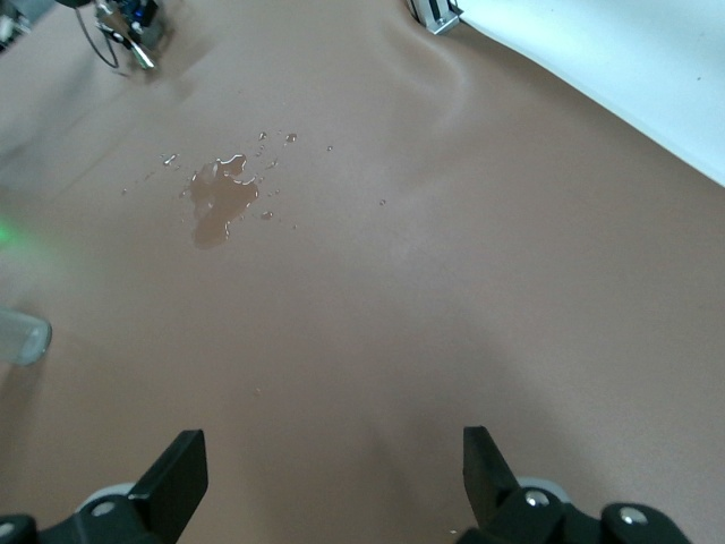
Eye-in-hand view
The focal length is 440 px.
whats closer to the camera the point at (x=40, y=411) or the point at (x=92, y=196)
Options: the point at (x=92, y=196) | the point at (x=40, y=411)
the point at (x=40, y=411)
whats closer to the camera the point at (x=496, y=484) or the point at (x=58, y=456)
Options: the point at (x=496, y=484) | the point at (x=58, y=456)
the point at (x=496, y=484)
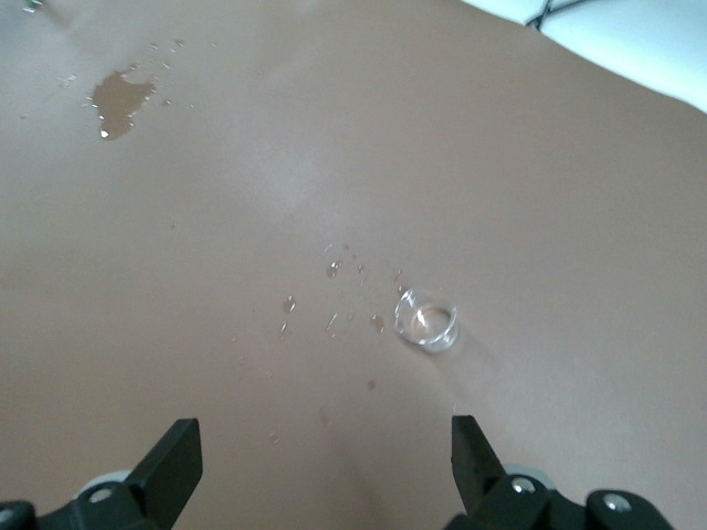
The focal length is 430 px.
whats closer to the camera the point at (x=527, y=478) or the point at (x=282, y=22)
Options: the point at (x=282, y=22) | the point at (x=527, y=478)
the point at (x=527, y=478)
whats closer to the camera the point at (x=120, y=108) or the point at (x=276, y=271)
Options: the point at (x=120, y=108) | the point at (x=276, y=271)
the point at (x=276, y=271)
